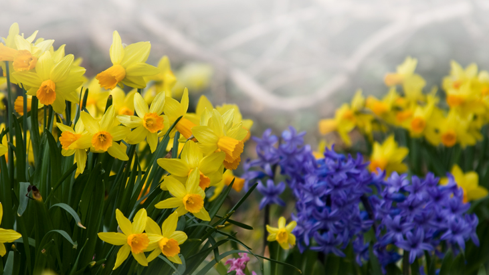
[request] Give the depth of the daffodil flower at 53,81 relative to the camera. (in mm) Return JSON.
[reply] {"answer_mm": 498}
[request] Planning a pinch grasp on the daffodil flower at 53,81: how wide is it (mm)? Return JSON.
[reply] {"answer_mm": 59}
